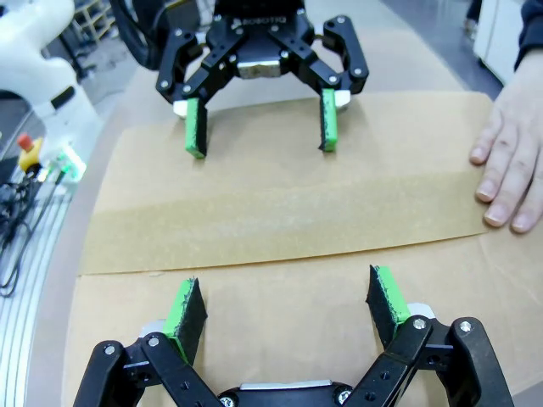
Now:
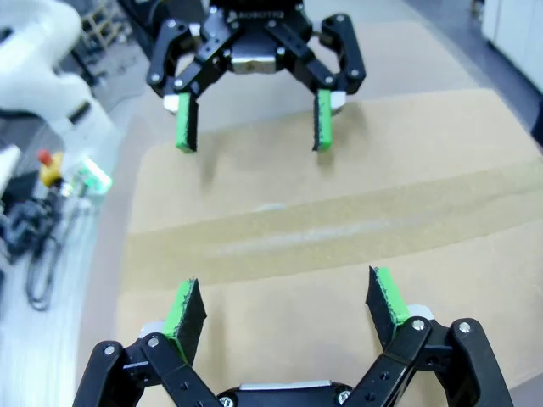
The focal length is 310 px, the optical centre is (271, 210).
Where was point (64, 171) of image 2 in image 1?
[43, 157]
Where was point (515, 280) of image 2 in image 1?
[507, 280]
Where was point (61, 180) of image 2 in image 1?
[38, 165]
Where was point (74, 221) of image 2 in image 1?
[47, 208]
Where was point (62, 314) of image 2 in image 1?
[28, 302]
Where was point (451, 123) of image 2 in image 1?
[440, 119]
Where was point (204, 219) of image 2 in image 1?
[172, 200]
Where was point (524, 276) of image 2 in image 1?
[516, 277]
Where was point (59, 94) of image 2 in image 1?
[44, 75]
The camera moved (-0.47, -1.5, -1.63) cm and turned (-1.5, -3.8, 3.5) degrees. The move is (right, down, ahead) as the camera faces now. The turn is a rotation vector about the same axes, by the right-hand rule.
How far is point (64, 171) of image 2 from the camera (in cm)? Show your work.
Same point in image 1: (43, 157)
Lens distortion: too large to triangulate
Estimated depth ≈ 59.5 cm
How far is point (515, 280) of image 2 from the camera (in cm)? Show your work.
Same point in image 1: (507, 280)
Lens distortion: too large to triangulate
Estimated depth ≈ 14.6 cm
